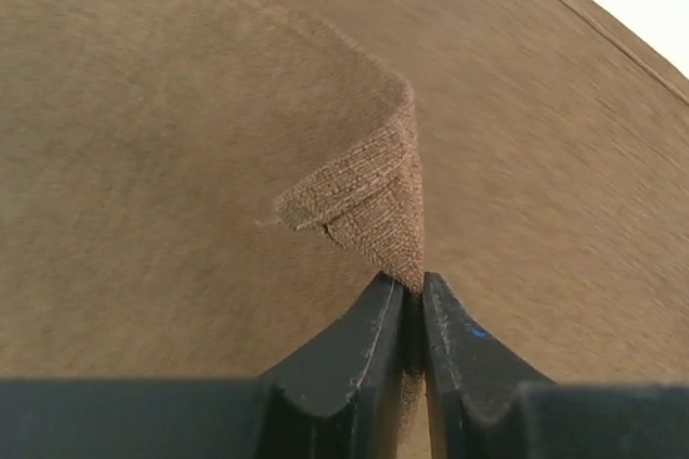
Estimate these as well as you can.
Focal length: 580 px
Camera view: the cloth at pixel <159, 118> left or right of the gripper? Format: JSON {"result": "left"}
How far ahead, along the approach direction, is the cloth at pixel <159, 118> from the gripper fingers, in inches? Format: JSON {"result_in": 3.5}
